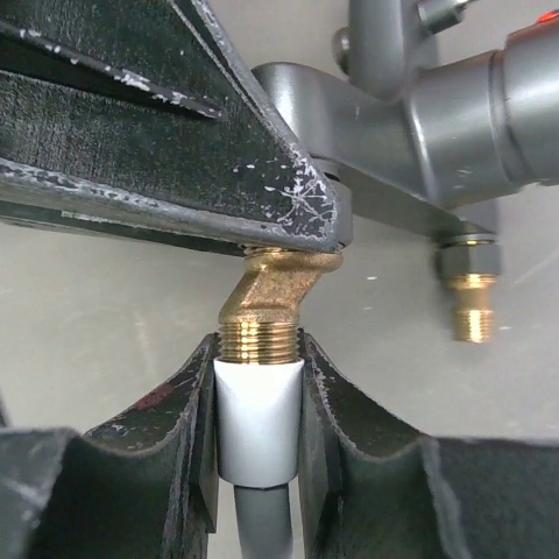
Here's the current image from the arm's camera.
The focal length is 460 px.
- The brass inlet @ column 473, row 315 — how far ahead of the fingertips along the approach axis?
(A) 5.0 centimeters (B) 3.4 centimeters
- A
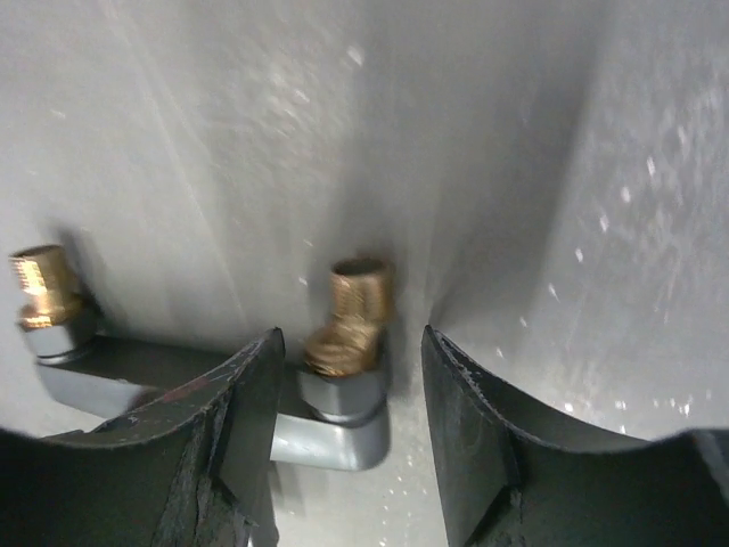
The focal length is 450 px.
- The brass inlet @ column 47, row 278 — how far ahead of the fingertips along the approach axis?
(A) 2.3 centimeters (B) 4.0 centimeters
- B
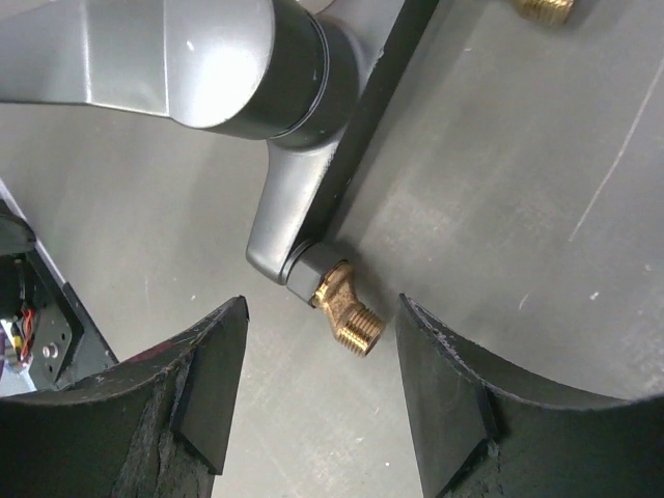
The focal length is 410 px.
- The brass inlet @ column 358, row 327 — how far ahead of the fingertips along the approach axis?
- 0.8 centimeters
